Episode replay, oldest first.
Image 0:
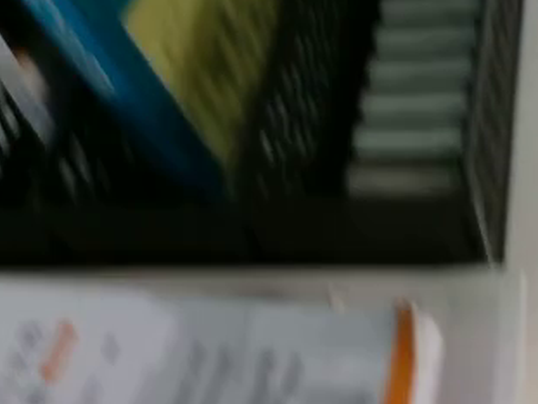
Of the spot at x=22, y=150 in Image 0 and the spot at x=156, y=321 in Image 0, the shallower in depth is the spot at x=156, y=321 in Image 0.
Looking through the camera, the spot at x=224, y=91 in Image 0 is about nineteen inches away.
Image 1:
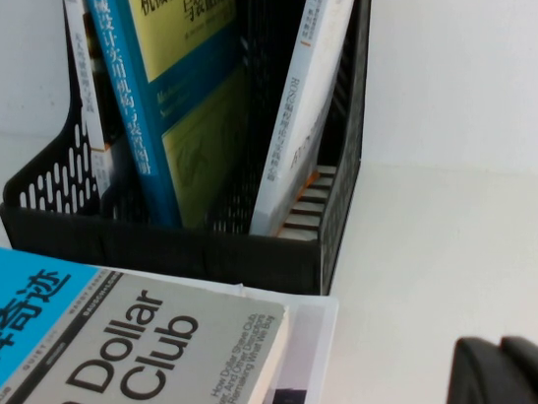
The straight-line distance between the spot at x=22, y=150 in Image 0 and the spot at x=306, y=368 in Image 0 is eleven inches.
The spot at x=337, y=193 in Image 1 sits eighteen inches from the camera.
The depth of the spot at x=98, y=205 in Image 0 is sixteen inches.
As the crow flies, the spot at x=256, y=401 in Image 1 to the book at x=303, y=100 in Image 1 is eight inches.
